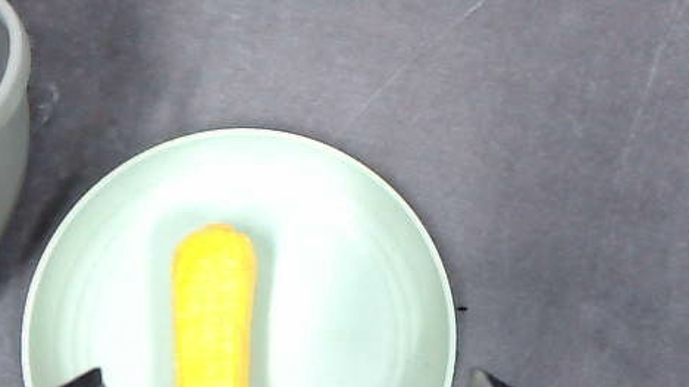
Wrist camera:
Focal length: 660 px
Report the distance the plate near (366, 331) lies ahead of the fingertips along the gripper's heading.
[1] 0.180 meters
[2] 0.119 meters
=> 1
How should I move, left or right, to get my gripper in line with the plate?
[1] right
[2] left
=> 1
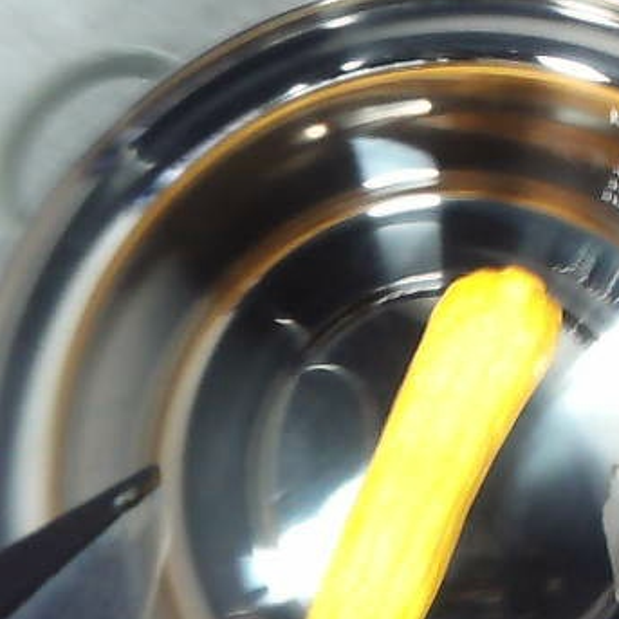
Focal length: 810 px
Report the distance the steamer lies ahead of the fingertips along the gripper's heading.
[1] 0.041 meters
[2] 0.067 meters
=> 2
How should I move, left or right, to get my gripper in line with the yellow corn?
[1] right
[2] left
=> 1
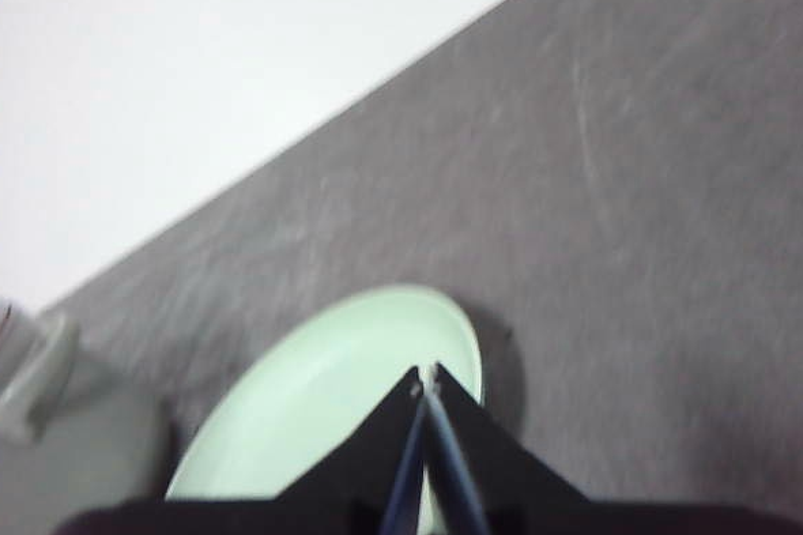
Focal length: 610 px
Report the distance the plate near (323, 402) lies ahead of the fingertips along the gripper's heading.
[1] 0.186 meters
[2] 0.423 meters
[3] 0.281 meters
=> 1
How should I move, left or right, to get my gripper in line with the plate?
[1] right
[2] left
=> 2
